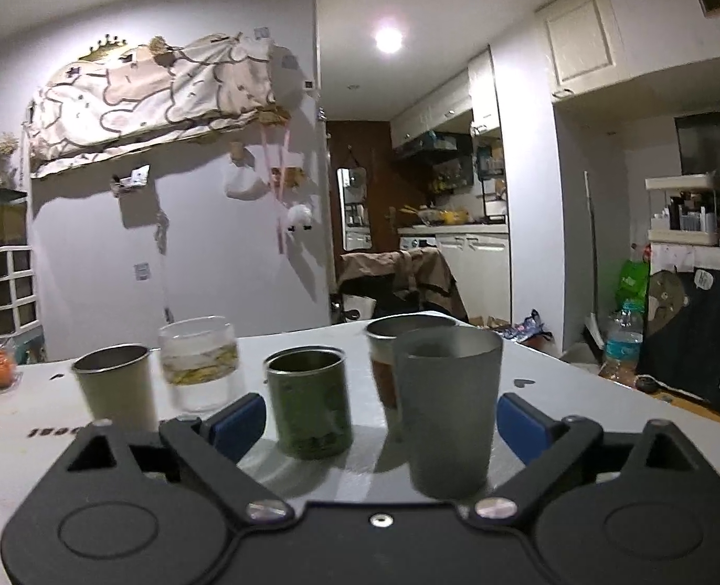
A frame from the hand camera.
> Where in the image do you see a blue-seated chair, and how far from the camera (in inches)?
This photo doesn't show any blue-seated chair.
> Where in the image do you see a beige cup, and how far from the camera (in inches)?
(117, 385), 10.6 inches
> Locate the green tin cup with one point.
(308, 404)
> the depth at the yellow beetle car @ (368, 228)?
This photo doesn't show any yellow beetle car.
